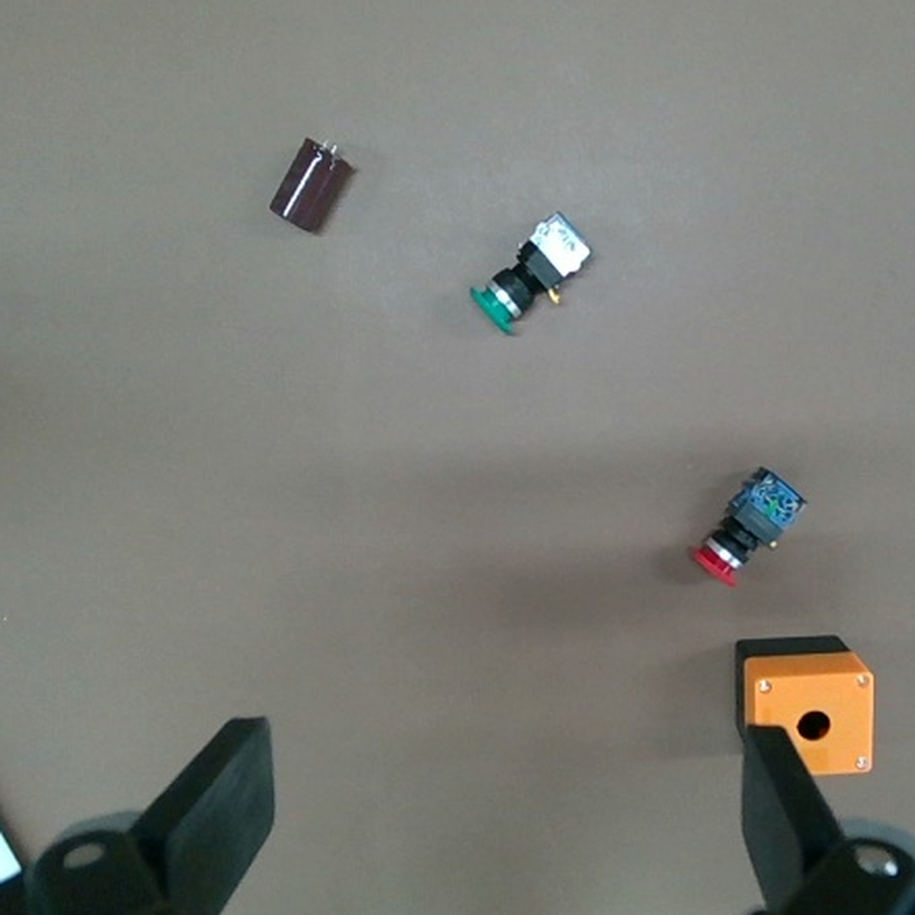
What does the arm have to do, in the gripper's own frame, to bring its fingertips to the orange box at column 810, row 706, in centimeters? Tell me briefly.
It's 17.1cm to the right, 14.7cm down and 33.7cm forward.

